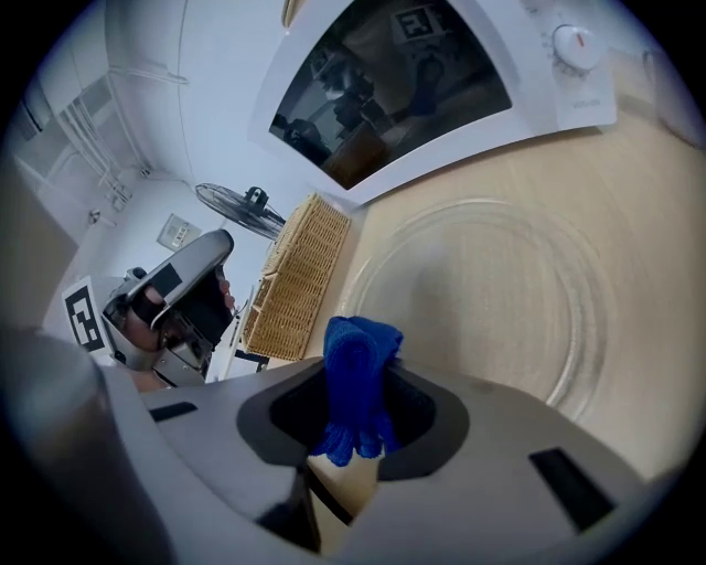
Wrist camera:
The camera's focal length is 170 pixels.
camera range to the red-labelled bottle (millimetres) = not in the image
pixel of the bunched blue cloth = (355, 380)
